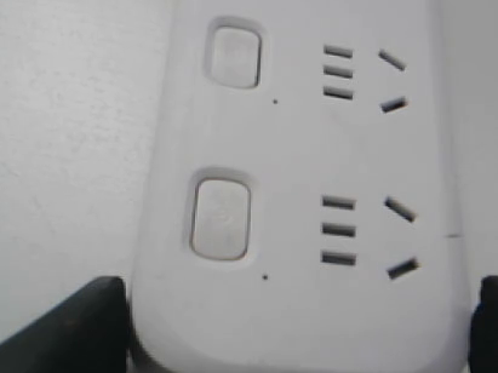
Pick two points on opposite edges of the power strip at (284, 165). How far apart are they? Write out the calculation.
True size ~ 6.8 cm
Opposite edges: (153, 165), (451, 165)
Size in pixels = 451 - 153 = 298 px
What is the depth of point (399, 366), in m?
0.117
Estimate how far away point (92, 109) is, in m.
0.160
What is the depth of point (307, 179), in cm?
13.0
